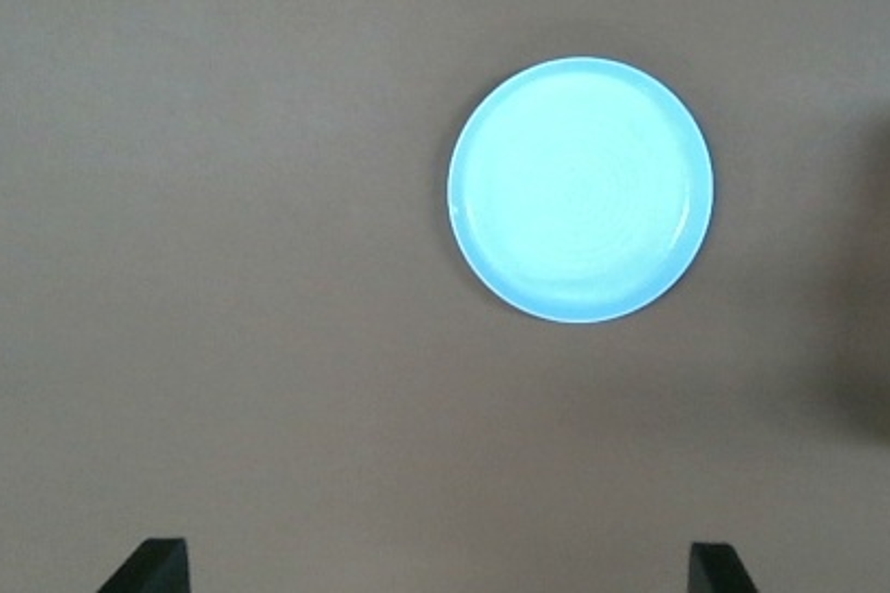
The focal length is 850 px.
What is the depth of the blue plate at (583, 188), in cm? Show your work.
Real size: about 18.8 cm
Edge pixels: (486, 285), (676, 95)
Apparent size = sqrt((676 - 486)^2 + (285 - 95)^2) = 269 px
Distance = focal length * real size / apparent size = 850 * 18.8 / 269 = 59.4 cm
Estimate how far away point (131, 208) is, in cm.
61.4
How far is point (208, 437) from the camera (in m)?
0.634
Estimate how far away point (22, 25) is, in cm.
59.9
